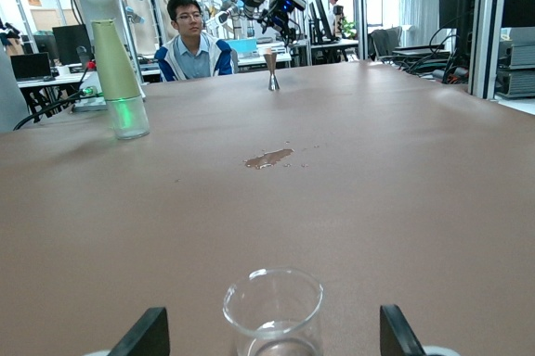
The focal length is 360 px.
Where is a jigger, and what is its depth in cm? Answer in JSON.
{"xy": [271, 57], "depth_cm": 120.8}
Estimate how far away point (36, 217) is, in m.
0.433
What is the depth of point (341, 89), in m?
1.097
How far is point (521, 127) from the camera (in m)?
0.582
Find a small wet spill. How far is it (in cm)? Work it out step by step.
Location: (263, 161)
Edges: (245, 165), (290, 154)
Size in pixels = sqrt((290 - 245)**2 + (165 - 154)**2) = 46 px
Physical size ~ 7.3 cm
Depth = focal length * physical size / size in pixels = 360 * 7.3 / 46 = 57.1 cm
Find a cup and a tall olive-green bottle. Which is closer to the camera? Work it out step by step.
Cup: pixel (271, 307), depth ~ 24.6 cm
Tall olive-green bottle: pixel (118, 82), depth ~ 71.5 cm
Comparison: 24.6 < 71.5
Closer: cup
